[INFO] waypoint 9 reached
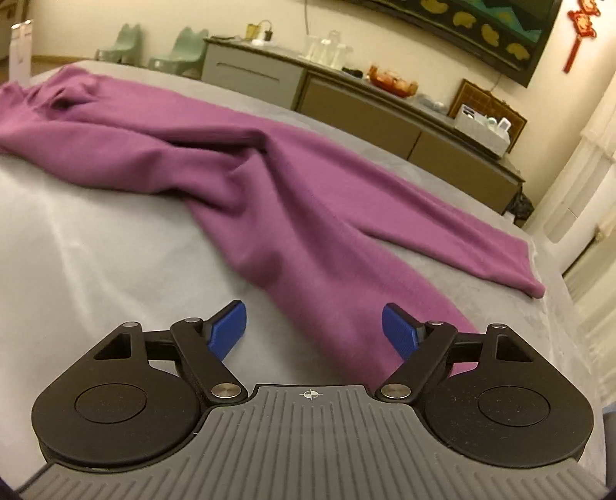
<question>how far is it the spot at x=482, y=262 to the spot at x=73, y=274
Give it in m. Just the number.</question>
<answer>0.40</answer>
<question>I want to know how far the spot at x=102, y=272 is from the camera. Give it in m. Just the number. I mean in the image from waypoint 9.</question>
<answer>0.19</answer>
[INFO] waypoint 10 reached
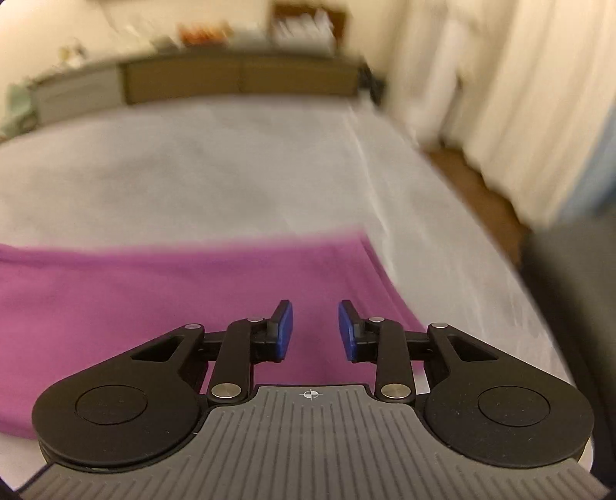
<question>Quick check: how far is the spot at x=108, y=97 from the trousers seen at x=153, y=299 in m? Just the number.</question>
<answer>1.53</answer>
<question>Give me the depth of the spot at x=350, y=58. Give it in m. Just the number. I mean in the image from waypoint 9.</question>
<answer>1.46</answer>
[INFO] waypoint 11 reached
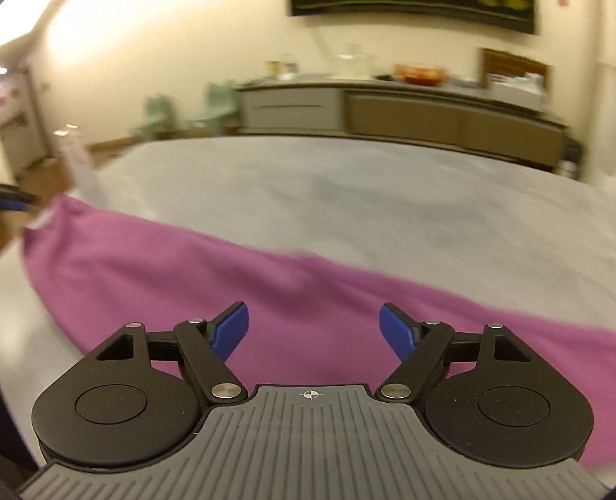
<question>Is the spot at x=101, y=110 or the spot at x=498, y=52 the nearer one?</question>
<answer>spot at x=498, y=52</answer>
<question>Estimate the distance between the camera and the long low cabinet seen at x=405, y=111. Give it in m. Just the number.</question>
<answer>1.29</answer>
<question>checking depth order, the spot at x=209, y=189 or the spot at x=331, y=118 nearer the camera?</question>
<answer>spot at x=209, y=189</answer>
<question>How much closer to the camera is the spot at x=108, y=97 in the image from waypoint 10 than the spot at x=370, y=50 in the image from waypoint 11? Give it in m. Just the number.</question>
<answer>0.38</answer>
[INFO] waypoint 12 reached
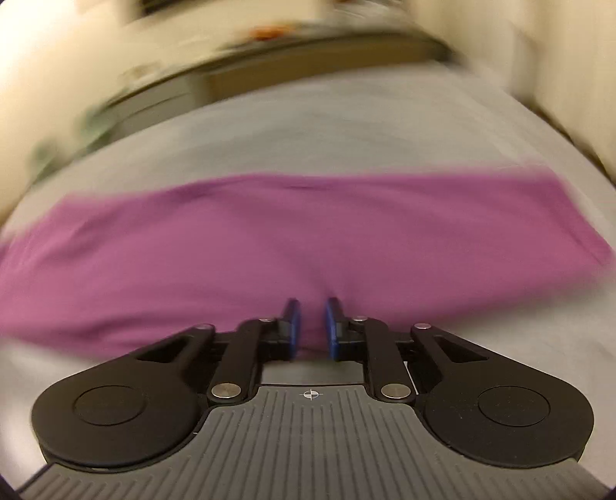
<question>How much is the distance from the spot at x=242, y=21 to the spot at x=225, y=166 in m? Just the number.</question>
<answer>1.57</answer>
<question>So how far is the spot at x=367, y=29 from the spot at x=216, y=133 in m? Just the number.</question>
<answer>1.16</answer>
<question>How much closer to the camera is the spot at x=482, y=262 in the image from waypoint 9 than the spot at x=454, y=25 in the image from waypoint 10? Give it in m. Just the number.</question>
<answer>0.77</answer>
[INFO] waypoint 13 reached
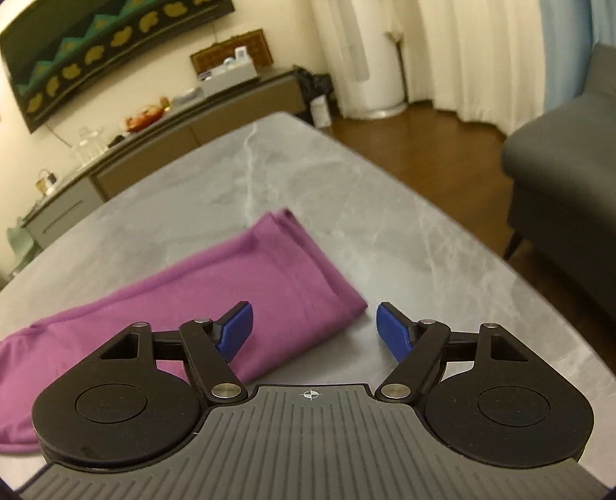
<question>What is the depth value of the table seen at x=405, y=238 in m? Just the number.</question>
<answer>0.23</answer>
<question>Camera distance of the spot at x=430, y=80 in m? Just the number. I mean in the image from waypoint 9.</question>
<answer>1.40</answer>
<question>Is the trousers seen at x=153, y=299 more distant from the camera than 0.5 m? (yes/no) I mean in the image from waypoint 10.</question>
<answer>No.</answer>
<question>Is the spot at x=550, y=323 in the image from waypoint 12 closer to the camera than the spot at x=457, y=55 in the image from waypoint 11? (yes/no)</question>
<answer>Yes.</answer>
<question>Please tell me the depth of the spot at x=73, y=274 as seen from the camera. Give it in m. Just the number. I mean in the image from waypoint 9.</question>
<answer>0.17</answer>
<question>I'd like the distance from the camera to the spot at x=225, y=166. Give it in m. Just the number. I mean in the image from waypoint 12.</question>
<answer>0.37</answer>
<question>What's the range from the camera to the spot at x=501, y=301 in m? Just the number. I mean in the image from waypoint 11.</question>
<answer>0.25</answer>
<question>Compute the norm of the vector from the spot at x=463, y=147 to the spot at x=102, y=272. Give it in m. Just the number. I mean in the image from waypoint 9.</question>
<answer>1.48</answer>
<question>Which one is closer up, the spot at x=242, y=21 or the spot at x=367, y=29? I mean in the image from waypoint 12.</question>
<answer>spot at x=367, y=29</answer>
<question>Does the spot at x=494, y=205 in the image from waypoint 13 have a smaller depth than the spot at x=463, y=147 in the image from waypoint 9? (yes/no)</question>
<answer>Yes.</answer>
